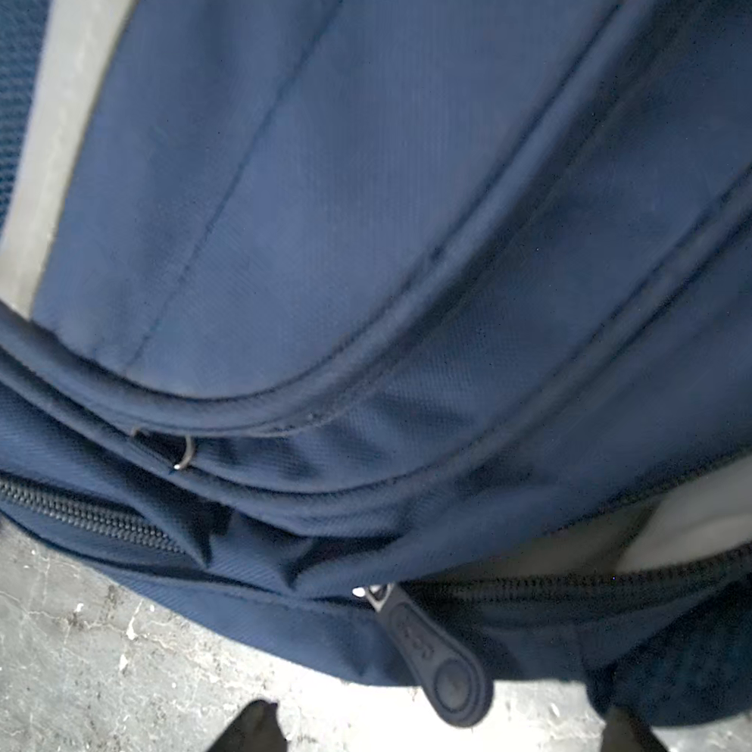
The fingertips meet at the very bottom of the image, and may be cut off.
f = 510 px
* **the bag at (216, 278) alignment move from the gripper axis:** 3.6 centimeters left, 7.1 centimeters up
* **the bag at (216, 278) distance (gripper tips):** 8.3 centimeters
